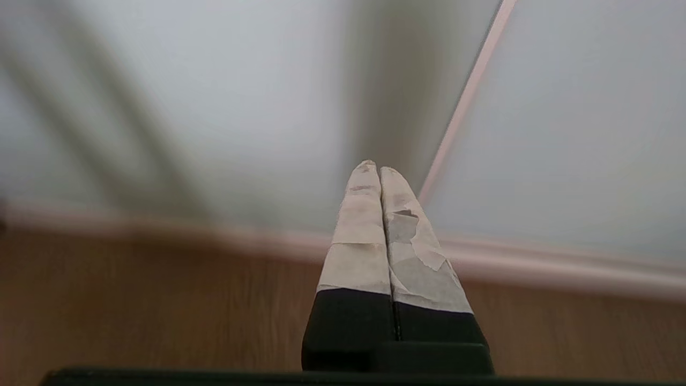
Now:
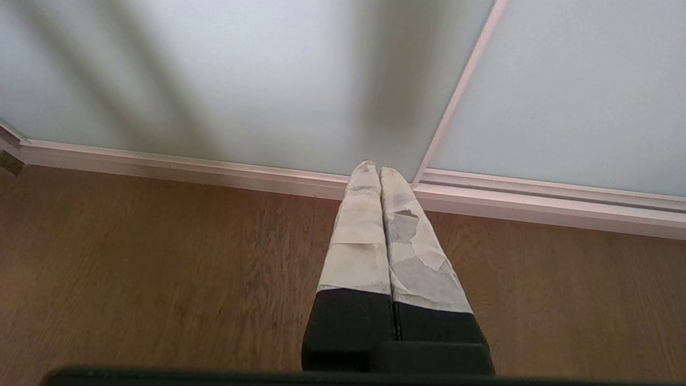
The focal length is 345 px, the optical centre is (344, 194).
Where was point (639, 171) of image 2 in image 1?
[630, 236]
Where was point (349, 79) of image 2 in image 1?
[342, 152]
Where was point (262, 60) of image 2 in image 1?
[256, 134]
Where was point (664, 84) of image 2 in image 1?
[647, 160]
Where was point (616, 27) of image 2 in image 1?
[597, 111]
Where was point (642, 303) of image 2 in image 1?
[648, 370]
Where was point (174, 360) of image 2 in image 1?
out of view
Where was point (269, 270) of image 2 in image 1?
[257, 338]
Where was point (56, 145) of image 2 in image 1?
[41, 204]
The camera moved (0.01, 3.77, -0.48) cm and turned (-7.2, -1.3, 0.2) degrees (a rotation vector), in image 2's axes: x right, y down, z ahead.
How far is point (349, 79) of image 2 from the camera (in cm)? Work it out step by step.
Match in image 1: (342, 152)
Lens distortion: small
With the camera's turn undone = (342, 152) rotated by (7.2, 1.3, -0.2) degrees = (350, 107)
Parallax in y = 107 - 79 = 28 px
Pixels from centre = 107 - 194 = -87 px
Depth = (focal length × move down - pixels from centre × move ahead) / parallax = (345 × 3.77 - (-87) × (-0.48)) / 28 = (1300.65 - 41.76) / 28 = 1258.89 / 28 = 45.0 cm
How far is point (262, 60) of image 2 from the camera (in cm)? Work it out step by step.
Match in image 1: (256, 134)
Lens distortion: small
With the camera's turn undone = (256, 134) rotated by (7.2, 1.3, -0.2) degrees = (261, 89)
Parallax in y = 89 - 60 = 29 px
Pixels from centre = 89 - 194 = -105 px
Depth = (focal length × move down - pixels from centre × move ahead) / parallax = (345 × 3.77 - (-105) × (-0.48)) / 29 = (1300.65 - 50.4) / 29 = 1250.25 / 29 = 43.1 cm
